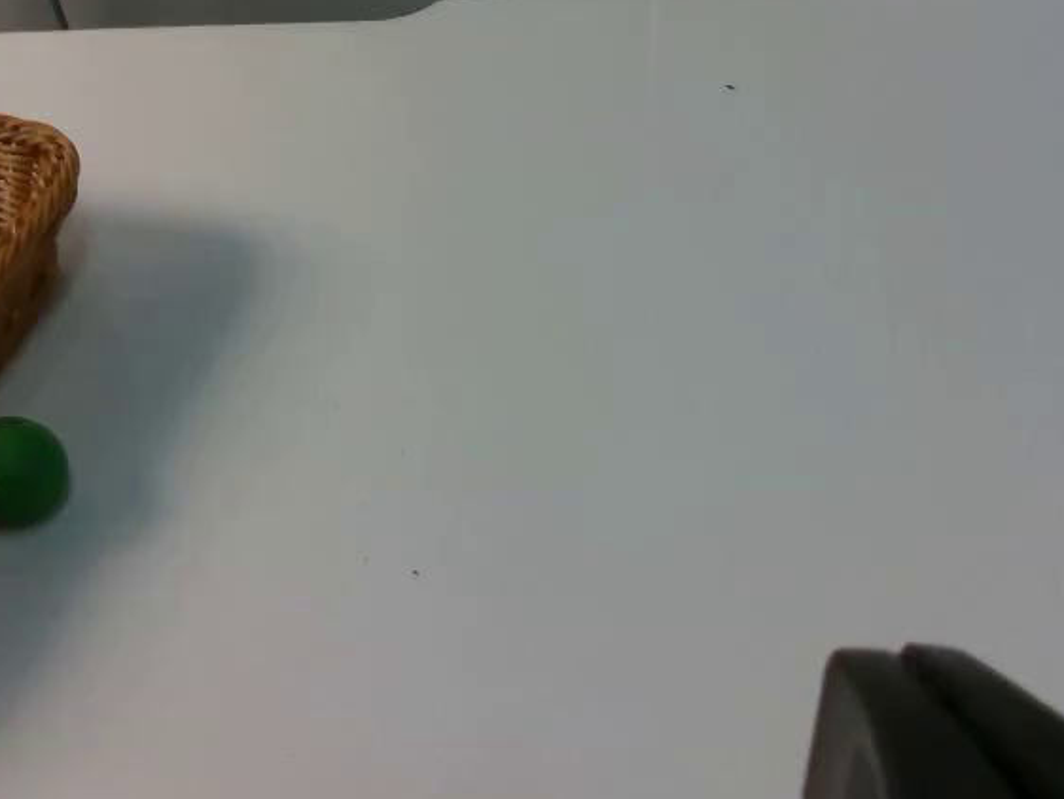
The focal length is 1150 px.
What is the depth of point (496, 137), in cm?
65.5
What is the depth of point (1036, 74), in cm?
66.9
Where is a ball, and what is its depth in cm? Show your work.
Position in the image: (10, 472)
Edge pixels: (10, 417), (10, 529)
Span in the image = 529 - 417 = 112 px
True span ≈ 4.6 cm
Distance = focal length · true span / span in the image = 1150 · 4.6 / 112 = 47.2 cm
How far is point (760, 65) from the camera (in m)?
0.690
